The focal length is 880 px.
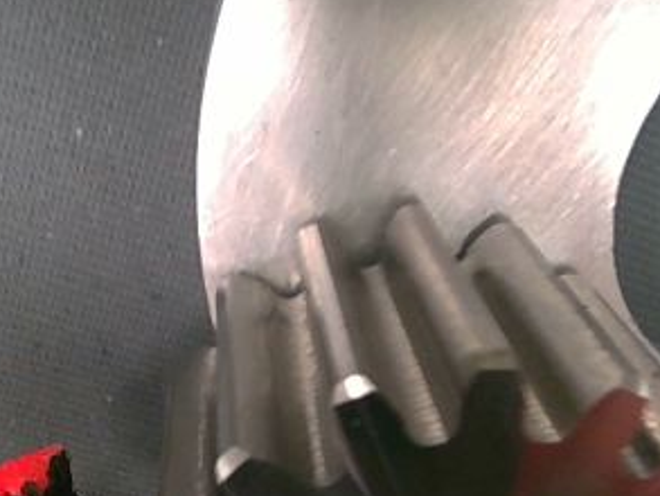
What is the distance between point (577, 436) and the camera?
0.214 ft

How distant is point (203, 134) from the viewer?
0.282 ft

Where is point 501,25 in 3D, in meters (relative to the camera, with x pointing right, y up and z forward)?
(0.016, 0.021, 0.086)

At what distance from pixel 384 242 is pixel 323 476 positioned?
3.2cm

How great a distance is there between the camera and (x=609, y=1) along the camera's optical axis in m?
0.087

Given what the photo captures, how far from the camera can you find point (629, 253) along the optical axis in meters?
0.103

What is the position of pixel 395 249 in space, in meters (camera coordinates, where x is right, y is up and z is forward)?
(0.006, 0.000, 0.088)

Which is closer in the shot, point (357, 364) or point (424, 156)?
point (357, 364)

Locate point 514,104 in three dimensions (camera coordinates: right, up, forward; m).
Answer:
(0.018, 0.014, 0.090)

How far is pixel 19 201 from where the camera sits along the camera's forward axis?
92 mm

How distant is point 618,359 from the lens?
0.069 metres

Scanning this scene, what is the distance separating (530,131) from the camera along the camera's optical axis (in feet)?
0.301

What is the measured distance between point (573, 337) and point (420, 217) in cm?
2.3

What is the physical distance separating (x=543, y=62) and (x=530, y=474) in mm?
42

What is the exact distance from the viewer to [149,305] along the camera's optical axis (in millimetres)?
99

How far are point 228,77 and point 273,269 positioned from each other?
21 millimetres

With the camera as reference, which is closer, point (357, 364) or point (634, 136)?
point (357, 364)

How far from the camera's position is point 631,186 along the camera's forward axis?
9.9 cm

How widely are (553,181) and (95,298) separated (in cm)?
5.2

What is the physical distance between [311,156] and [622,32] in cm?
3.3

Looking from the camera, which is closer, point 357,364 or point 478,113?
point 357,364
